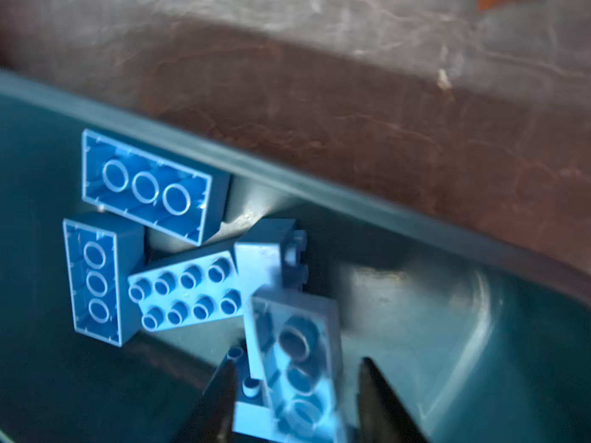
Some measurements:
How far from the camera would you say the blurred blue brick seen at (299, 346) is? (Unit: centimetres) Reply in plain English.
The blurred blue brick seen at (299, 346) appears at a camera distance of 11.1 centimetres.

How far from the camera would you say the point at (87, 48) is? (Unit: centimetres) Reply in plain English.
The point at (87, 48) appears at a camera distance of 14.1 centimetres.

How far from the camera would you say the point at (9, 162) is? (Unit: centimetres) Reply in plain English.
The point at (9, 162) appears at a camera distance of 11.6 centimetres.

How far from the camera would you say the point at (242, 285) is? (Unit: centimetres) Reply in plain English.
The point at (242, 285) appears at a camera distance of 11.8 centimetres.

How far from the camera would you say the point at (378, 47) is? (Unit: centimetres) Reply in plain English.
The point at (378, 47) appears at a camera distance of 11.4 centimetres.

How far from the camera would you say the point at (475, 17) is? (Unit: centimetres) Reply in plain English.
The point at (475, 17) appears at a camera distance of 10.4 centimetres.

